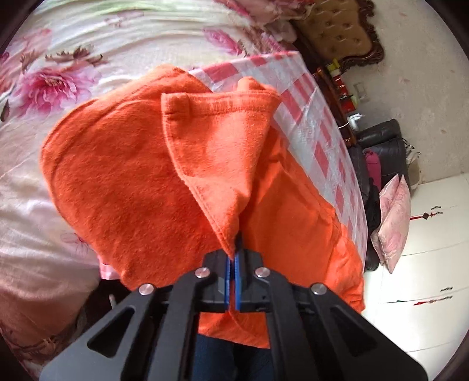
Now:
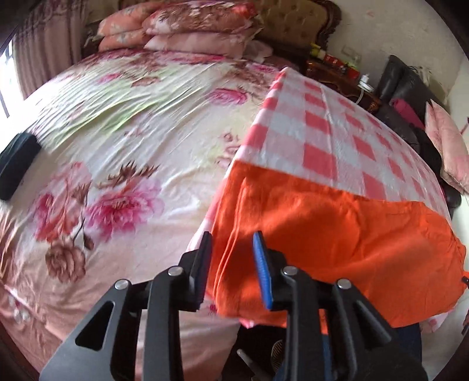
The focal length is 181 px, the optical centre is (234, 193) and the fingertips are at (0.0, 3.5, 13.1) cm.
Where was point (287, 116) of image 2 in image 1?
[266, 79]
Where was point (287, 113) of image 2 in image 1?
[268, 77]
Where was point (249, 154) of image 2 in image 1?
[199, 79]
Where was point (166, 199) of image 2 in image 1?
[95, 95]
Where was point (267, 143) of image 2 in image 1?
[226, 82]
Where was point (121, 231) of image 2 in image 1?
[36, 110]
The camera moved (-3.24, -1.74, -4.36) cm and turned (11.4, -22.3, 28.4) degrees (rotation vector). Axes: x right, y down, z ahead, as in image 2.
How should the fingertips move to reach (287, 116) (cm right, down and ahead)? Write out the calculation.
Match in image 1: (266, 79)
Lens distortion: too large to triangulate
Depth by eye ≈ 28.7 cm
Right of the camera ≈ 9.4 cm
Down from the camera ≈ -13.5 cm
From the fingertips = (right, down, depth) - fingertips = (9.4, -13.5, 28.7) - (0.0, 3.5, 13.1) = (9.4, -17.0, 15.6) cm
Between the fingers? no
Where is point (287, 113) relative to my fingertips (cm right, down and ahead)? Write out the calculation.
Match in image 1: (268, 77)
Lens distortion: too large to triangulate
Depth by eye ≈ 29.2 cm
Right of the camera ≈ 9.5 cm
Down from the camera ≈ -14.2 cm
From the fingertips = (right, down, depth) - fingertips = (9.5, -14.2, 29.2) - (0.0, 3.5, 13.1) = (9.5, -17.7, 16.1) cm
Between the fingers? no
